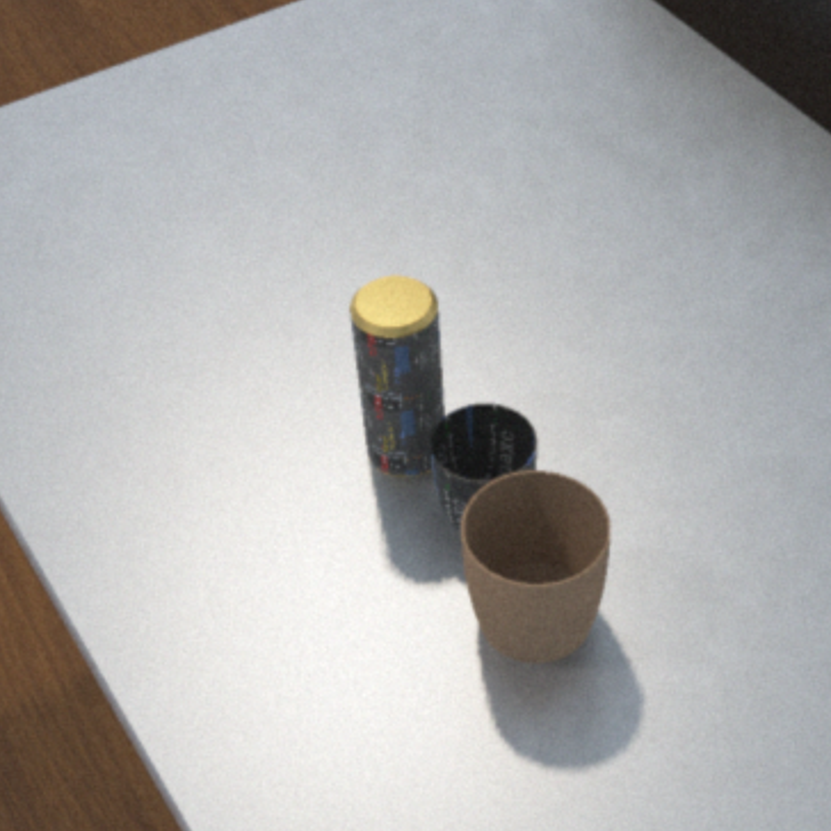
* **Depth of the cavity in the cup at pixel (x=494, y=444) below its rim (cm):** 5.8
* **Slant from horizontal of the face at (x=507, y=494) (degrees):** 89
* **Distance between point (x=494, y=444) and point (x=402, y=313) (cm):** 12.0
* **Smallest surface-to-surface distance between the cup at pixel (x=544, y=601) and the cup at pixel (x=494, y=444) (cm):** 1.8
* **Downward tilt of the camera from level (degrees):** 47
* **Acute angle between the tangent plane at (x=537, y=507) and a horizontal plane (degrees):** 88
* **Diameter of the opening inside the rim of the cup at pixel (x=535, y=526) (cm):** 8.1
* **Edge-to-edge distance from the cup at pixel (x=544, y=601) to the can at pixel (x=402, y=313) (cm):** 8.9
